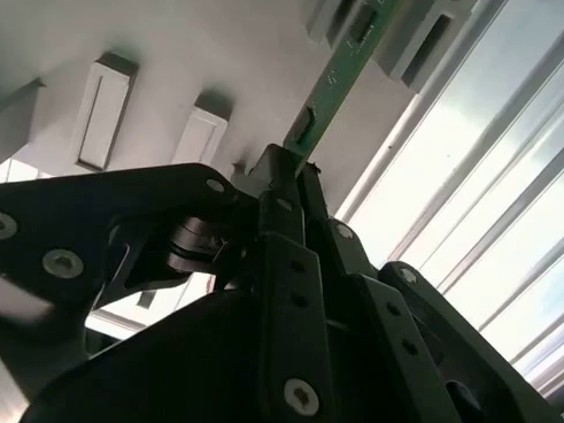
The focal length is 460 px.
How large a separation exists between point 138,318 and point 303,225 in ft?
0.686

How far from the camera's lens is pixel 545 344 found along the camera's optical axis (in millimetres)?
308

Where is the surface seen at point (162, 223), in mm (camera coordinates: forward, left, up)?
(102, 27, -3)

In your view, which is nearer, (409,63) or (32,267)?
(32,267)

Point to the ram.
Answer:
(345, 60)

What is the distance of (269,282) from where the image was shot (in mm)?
86

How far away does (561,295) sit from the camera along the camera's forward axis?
0.285 meters

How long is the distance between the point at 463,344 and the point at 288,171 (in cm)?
6.9

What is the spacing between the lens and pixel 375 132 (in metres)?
0.221

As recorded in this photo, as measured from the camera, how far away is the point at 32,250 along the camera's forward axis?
2.84 inches

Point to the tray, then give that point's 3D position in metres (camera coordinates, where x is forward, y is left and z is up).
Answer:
(191, 9), at (0.189, 0.039, 0.086)

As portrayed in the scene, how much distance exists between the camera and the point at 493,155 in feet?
0.769

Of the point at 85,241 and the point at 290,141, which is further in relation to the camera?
the point at 290,141

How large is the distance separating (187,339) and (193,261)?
1.53 inches

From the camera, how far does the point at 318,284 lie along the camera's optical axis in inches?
3.71

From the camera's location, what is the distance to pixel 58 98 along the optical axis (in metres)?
0.210

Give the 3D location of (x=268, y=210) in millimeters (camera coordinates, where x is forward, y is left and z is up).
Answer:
(118, 4, 0)

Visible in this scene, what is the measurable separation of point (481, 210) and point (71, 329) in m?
0.231

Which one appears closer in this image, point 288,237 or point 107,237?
point 107,237
